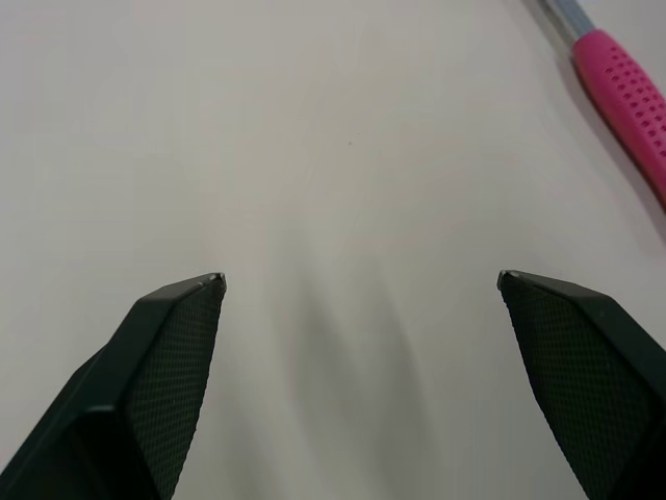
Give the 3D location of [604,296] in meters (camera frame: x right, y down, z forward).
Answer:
(0.049, 0.008, 0.073)

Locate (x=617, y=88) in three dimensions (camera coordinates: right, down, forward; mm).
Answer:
(128, -73, 181)

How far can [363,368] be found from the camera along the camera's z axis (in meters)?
0.149

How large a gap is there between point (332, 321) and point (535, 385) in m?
0.083

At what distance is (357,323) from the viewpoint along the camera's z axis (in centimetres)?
15.5

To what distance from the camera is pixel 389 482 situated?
13.4 centimetres

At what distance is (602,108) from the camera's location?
0.189 m

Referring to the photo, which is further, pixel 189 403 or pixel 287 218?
pixel 287 218

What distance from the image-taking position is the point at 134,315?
0.070 m

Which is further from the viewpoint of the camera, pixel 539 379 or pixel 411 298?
pixel 411 298

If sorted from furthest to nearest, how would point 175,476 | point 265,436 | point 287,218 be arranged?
1. point 287,218
2. point 265,436
3. point 175,476

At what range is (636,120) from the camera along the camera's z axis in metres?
0.174

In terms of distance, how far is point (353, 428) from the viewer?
0.466 ft

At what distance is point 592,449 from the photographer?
6.7cm

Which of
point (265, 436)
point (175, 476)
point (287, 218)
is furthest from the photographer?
point (287, 218)

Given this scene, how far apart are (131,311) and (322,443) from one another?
0.095m

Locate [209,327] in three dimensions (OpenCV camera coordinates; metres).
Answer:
(-0.027, 0.017, 0.091)

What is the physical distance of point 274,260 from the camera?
0.166m

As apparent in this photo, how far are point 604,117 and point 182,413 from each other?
20.6 centimetres

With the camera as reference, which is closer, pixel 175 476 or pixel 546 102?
pixel 175 476

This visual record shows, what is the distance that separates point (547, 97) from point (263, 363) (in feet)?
0.562

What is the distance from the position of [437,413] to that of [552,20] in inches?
7.71
